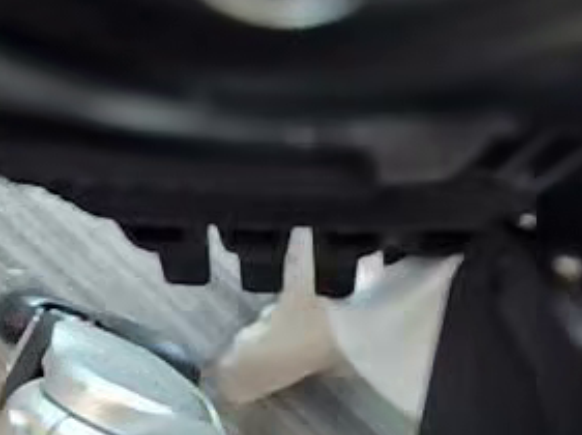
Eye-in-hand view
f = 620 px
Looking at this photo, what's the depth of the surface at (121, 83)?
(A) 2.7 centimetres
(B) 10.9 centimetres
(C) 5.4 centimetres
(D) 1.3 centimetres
C
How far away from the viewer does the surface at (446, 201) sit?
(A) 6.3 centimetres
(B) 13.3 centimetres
A
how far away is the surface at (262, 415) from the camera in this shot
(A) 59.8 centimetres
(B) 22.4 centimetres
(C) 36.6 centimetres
A
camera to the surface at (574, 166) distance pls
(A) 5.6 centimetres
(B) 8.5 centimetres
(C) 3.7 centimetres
A
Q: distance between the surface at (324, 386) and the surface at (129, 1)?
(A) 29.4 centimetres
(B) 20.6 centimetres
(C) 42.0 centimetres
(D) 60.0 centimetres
D
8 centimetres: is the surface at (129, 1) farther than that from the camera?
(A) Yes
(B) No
B
